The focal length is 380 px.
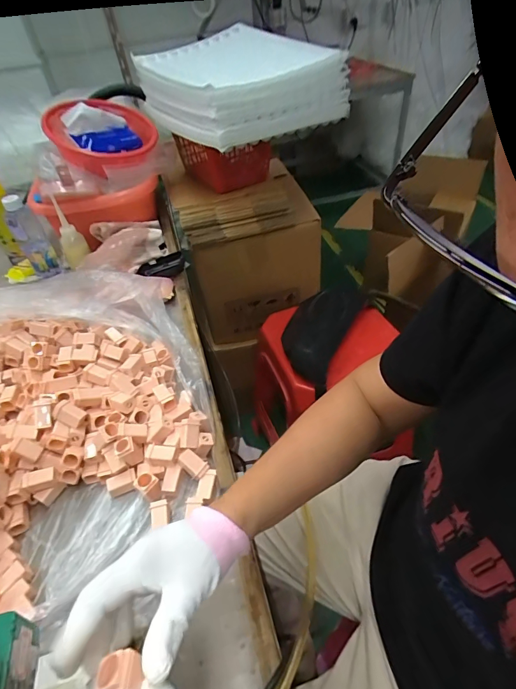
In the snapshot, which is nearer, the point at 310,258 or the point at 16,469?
the point at 16,469

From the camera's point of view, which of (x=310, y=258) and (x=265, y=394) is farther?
(x=265, y=394)

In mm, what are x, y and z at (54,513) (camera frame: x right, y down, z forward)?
(-248, 205, 467)

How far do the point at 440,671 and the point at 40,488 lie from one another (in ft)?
1.473

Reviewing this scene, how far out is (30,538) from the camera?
44.8 centimetres

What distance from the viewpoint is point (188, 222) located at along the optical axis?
2.752ft

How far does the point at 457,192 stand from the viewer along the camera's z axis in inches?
59.89

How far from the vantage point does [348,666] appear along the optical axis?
0.417m

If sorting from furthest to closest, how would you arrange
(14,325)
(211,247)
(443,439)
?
(211,247)
(14,325)
(443,439)

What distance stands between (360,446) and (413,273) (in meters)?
0.990

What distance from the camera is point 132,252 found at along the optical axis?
30.77 inches

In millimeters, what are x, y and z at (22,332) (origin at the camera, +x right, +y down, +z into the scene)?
(-368, -19, 598)

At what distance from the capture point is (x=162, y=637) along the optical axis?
0.251m

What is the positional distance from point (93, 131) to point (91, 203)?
16.0 cm

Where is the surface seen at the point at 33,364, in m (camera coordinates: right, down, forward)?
(-0.330, 0.030, 0.563)

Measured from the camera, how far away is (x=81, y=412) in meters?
0.496

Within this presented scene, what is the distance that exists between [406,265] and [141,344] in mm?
918

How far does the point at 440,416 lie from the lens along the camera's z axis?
0.300 m

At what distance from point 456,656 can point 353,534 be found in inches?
6.78

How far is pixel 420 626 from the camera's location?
0.336 m

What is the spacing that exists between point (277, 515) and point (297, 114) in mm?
703

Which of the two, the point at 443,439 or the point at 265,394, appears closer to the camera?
the point at 443,439

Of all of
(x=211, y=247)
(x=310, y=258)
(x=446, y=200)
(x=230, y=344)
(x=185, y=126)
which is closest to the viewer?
(x=185, y=126)
